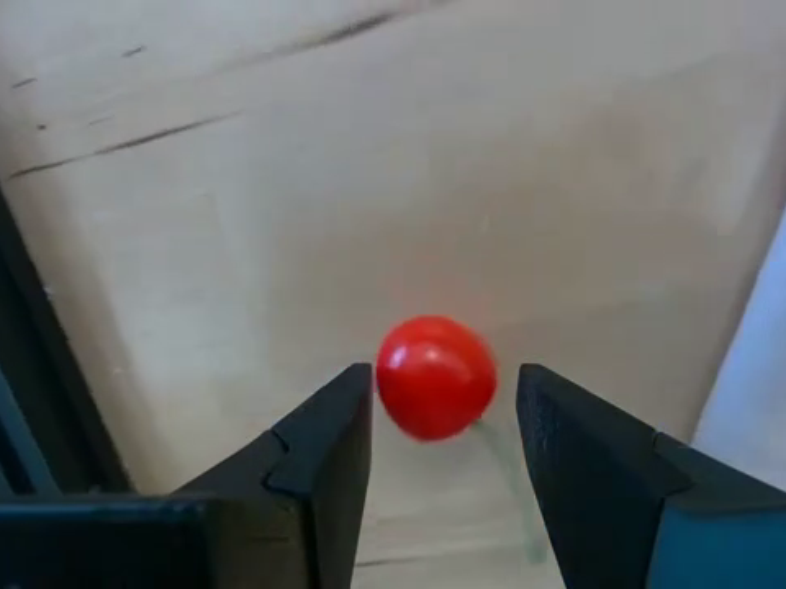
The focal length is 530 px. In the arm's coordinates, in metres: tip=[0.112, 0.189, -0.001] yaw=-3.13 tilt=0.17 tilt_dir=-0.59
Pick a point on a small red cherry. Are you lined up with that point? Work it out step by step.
Small red cherry: at (438, 375)
Where the gripper would land: (456, 394)
Offset right in the image ~ -0.004 m
Offset up in the image ~ 0.004 m
Image right, in the arm's axes = (cos(yaw), sin(yaw)) = (cos(-3.13), sin(-3.13)) = (-1.000, -0.012)
Image up, in the arm's axes = (-sin(yaw), cos(yaw)) = (0.012, -1.000)
Move = offset right * image right + offset up * image up = -0.004 * (-1.000, -0.012) + 0.004 * (0.012, -1.000) = (0.004, -0.004) m
Goal = tip + move = (0.112, 0.189) + (0.004, -0.004) = (0.116, 0.185) m
Length of the move = sqrt(0.004**2 + (-0.004)**2) = 0.006 m
Lined up (within 0.02 m)? 0.006 < 0.02, so yes
